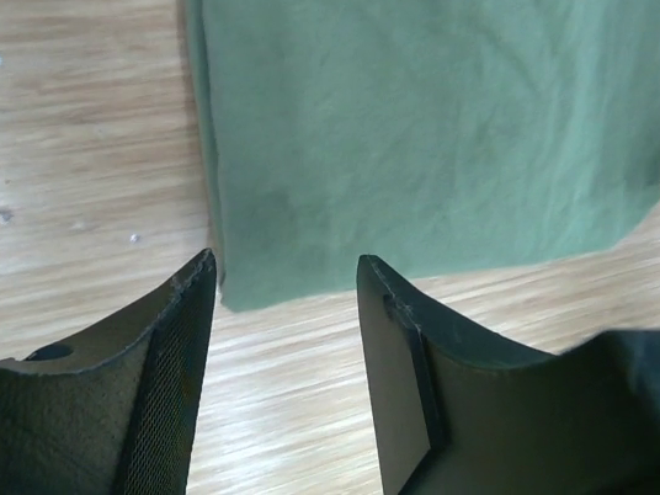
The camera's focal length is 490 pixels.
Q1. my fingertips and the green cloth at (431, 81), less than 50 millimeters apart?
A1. no

